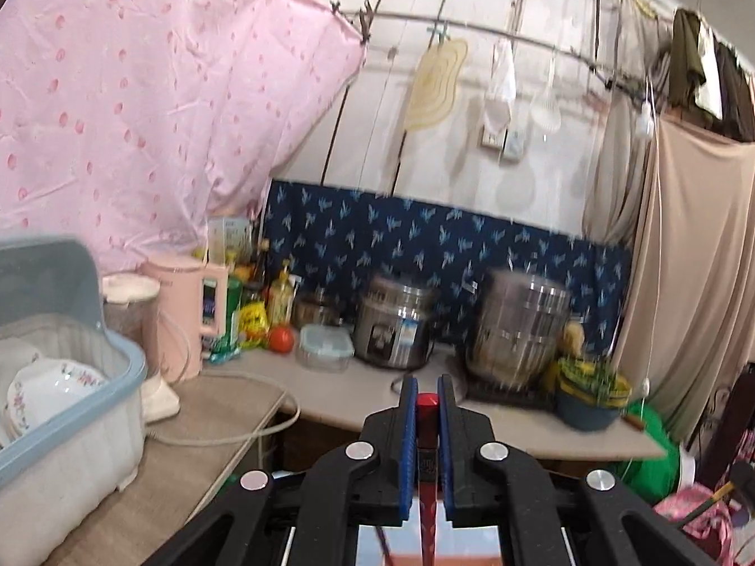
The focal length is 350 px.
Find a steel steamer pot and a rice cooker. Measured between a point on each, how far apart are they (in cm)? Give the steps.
Steel steamer pot: at (518, 327), depth ≈ 90.3 cm
Rice cooker: at (395, 327), depth ≈ 97.1 cm
Offset in the image plane ≈ 33.6 cm
Depth offset = 97.1 - 90.3 = 6.8 cm
Straight-line distance = sqrt(offset in the image plane^2 + depth offset^2) = sqrt(33.6^2 + 6.8^2) = 34.3 cm
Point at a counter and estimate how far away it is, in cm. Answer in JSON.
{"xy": [336, 394], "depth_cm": 79.0}
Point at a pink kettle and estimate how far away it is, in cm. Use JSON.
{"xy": [185, 316], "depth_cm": 56.2}
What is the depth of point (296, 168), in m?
1.250
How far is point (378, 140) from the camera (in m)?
1.255
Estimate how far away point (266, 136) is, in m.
0.937
